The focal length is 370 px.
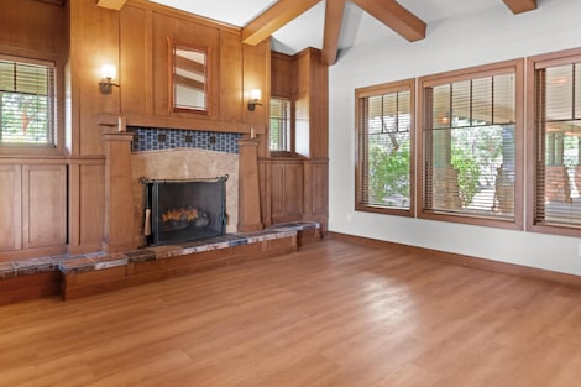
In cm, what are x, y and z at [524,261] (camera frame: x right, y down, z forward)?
(273, 79, 435)

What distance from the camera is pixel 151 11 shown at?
14.8 ft

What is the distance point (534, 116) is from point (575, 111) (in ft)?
1.23

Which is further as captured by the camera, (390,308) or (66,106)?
(66,106)

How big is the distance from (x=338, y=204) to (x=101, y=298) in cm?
393

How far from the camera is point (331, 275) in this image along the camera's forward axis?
4.40m

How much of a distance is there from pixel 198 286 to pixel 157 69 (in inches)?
106

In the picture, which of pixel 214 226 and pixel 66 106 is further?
pixel 214 226

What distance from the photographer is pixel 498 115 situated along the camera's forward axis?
455 centimetres

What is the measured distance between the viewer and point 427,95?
5206 millimetres

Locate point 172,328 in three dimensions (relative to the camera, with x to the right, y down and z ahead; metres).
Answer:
(-0.93, 1.06, 3.02)

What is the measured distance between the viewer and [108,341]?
9.19 ft

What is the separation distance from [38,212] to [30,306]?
1.04 metres

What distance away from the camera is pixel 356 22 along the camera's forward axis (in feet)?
17.7

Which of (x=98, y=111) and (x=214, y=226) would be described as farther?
(x=214, y=226)

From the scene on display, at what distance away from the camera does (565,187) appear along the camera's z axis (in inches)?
162

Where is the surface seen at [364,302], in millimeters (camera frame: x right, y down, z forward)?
(690, 1011, 3537)

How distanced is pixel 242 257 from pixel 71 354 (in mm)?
2539

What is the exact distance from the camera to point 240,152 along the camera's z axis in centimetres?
542

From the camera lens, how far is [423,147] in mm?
5267

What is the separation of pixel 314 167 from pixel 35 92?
4.04 meters

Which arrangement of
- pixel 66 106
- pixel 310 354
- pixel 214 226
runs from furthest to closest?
pixel 214 226, pixel 66 106, pixel 310 354

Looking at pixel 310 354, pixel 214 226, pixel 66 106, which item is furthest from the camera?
pixel 214 226
